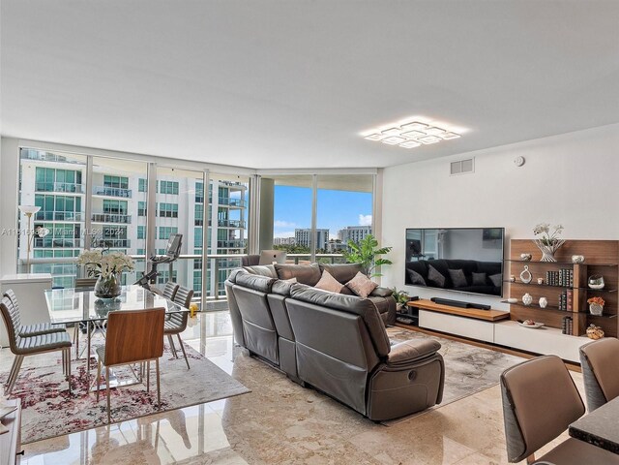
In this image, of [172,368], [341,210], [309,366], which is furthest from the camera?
[341,210]

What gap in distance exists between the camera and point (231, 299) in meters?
4.66

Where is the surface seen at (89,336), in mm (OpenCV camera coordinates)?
(-1938, 916, 3436)

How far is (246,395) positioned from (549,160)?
179 inches

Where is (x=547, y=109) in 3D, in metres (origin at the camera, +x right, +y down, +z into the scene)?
(2.38, -1.22, 3.90)

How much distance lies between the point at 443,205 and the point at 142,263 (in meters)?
5.09

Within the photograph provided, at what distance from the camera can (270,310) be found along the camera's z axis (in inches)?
152

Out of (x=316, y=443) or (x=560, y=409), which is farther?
(x=316, y=443)

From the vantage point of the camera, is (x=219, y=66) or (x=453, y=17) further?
(x=219, y=66)

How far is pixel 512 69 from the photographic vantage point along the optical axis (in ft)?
9.77

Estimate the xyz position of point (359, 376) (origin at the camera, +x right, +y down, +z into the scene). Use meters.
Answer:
(0.37, 1.07, 2.90)

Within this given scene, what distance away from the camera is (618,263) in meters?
4.31

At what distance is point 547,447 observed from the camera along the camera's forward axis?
2.64 m

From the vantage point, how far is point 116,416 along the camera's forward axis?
297 cm

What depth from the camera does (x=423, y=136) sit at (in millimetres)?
4855

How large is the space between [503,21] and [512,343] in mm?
3918

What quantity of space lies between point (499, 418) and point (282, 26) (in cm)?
326

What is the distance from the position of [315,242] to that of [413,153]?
2.62 meters

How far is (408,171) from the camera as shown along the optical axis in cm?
683

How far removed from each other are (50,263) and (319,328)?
15.8 ft

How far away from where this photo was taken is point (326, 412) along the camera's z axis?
3115 millimetres

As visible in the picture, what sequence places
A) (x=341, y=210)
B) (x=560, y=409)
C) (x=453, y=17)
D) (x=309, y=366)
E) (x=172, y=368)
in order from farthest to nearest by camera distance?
1. (x=341, y=210)
2. (x=172, y=368)
3. (x=309, y=366)
4. (x=453, y=17)
5. (x=560, y=409)

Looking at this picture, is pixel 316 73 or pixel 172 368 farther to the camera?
pixel 172 368
